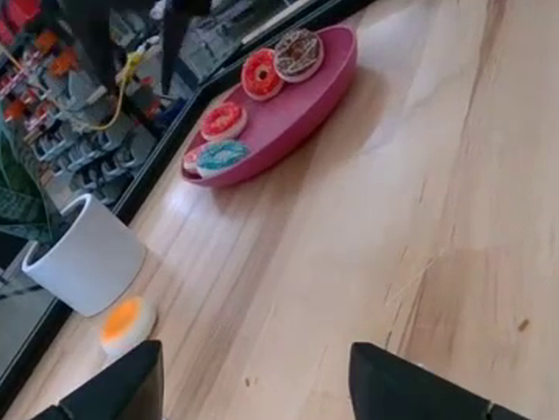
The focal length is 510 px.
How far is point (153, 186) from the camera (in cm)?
61.3
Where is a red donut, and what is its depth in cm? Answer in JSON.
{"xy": [259, 74], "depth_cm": 51.9}
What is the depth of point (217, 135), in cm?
50.6
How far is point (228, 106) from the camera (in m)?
0.523
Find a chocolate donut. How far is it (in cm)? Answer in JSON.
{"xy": [299, 56], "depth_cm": 48.0}
